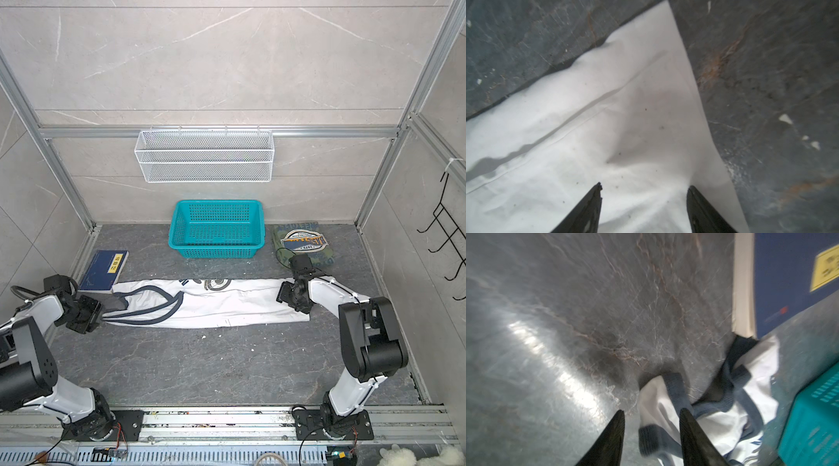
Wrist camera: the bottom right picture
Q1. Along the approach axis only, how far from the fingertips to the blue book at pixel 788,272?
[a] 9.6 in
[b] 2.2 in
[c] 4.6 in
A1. [b] 2.2 in

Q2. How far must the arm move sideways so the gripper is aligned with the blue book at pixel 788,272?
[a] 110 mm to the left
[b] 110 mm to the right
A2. [b] 110 mm to the right

